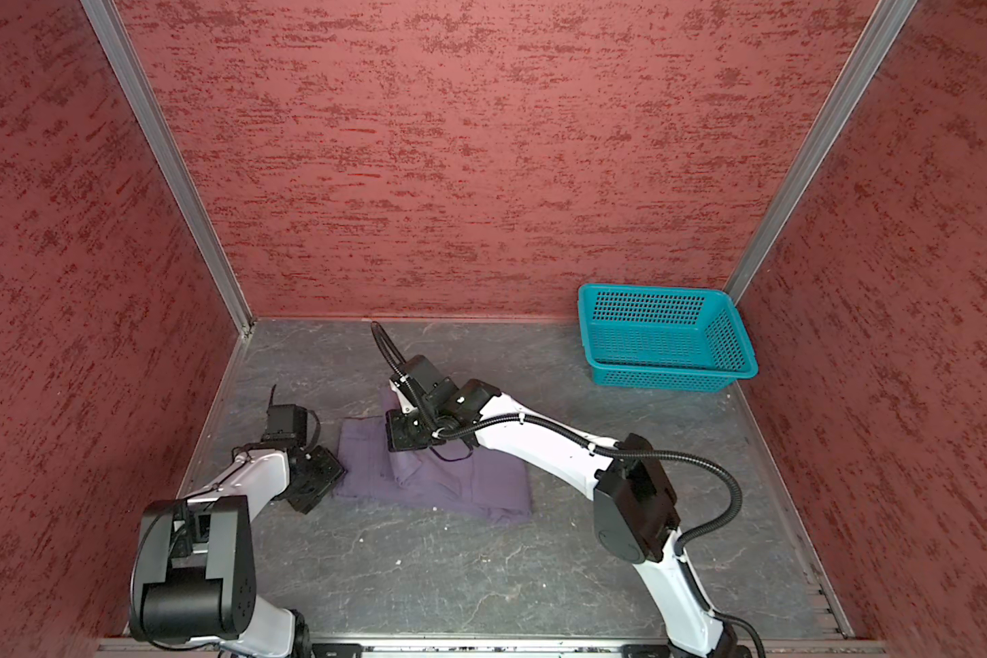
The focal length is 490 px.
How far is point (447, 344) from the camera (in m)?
1.20
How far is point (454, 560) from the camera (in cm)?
86.6
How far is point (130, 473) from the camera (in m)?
0.85
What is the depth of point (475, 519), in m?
0.91
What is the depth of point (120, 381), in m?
0.82
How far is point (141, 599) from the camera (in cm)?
44.3
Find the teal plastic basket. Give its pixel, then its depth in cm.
(633, 336), 120.9 cm
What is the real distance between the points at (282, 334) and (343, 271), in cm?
22.7
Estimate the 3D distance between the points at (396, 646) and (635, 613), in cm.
39.5
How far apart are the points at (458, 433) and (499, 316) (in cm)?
68.1
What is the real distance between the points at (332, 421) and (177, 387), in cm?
31.0
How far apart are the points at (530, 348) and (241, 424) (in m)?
0.67
